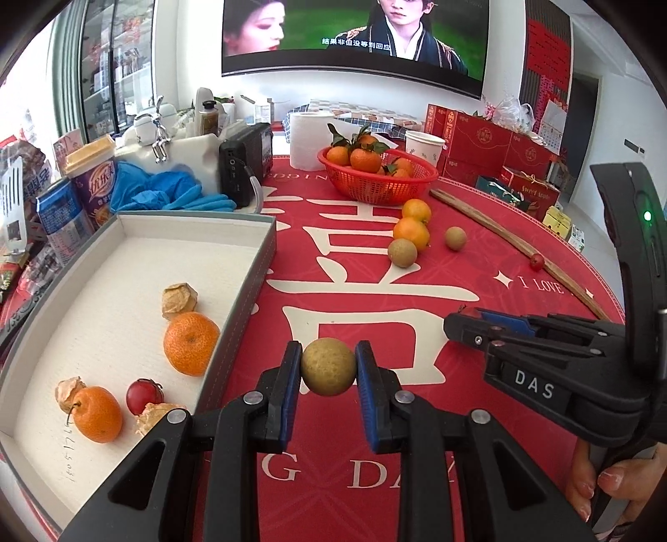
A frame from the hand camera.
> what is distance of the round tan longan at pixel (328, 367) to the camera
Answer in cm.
10
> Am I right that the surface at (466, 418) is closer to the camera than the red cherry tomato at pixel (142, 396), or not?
Yes
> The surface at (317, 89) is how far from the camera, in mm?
1376
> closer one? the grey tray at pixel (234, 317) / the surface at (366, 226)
grey tray at pixel (234, 317)
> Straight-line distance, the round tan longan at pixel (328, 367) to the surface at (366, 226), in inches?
8
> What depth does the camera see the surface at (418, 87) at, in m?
1.30
